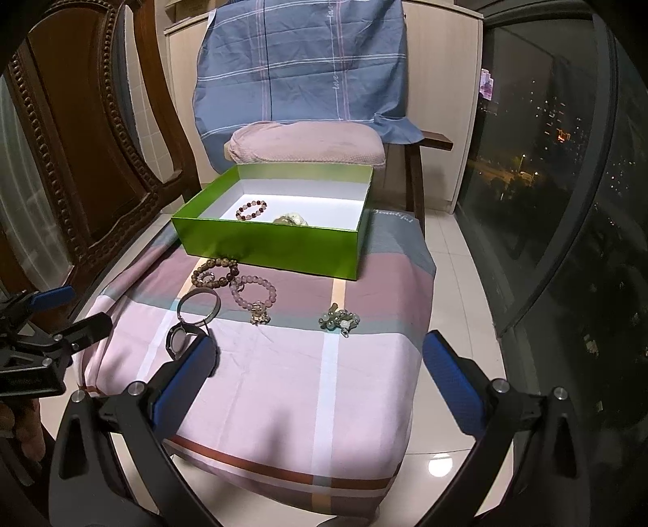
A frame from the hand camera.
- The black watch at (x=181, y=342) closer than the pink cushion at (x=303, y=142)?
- yes
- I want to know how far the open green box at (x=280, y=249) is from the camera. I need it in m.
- 0.297 metres
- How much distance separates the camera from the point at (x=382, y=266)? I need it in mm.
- 311 millimetres
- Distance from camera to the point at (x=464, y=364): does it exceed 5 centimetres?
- yes
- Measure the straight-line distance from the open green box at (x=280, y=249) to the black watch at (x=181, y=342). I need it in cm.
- 15.9 centimetres
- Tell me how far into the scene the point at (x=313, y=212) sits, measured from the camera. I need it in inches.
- 16.6 inches
